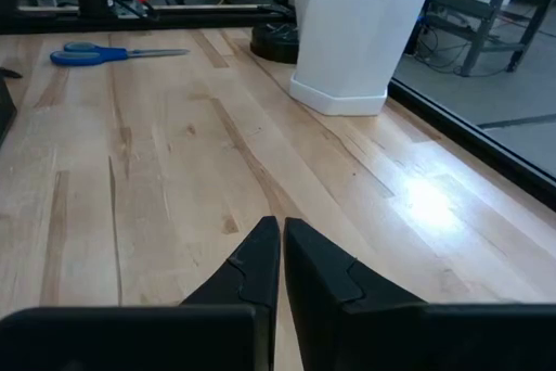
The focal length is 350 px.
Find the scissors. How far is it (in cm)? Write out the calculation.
Pixel: (80, 53)
Edges: (51, 54), (185, 54)
Size in the image = 185 - 51 = 134 px
Real size ~ 18.8 cm
Depth = focal length * real size / size in the image = 350 * 18.8 / 134 = 49.1 cm
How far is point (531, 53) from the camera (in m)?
3.16
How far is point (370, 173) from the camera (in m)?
0.33
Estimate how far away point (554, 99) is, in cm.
233.6
